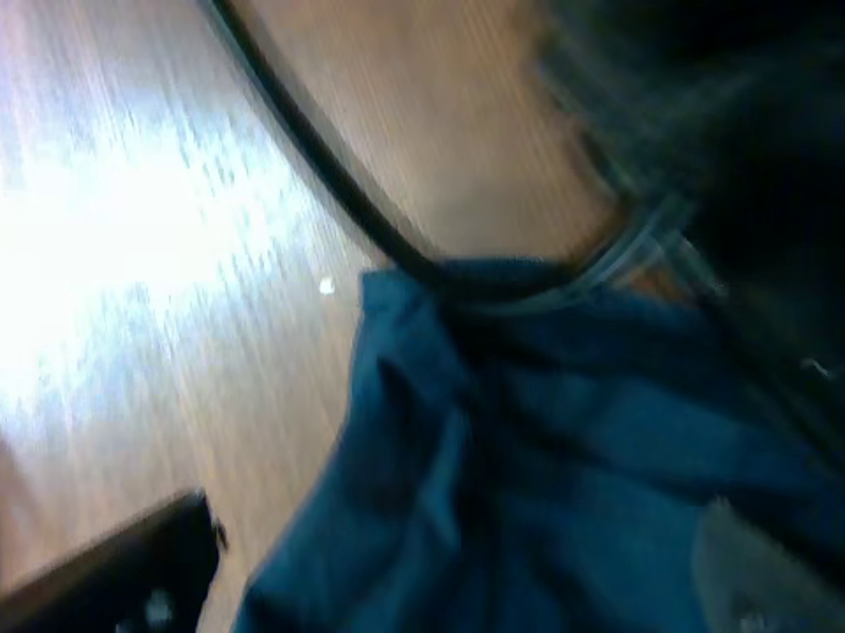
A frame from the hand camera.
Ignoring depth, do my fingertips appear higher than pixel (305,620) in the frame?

yes

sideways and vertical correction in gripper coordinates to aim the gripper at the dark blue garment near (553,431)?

right by 30 millimeters and down by 35 millimeters

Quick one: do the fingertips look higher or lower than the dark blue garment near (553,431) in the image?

lower

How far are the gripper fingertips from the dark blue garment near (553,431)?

roughly 86 millimeters

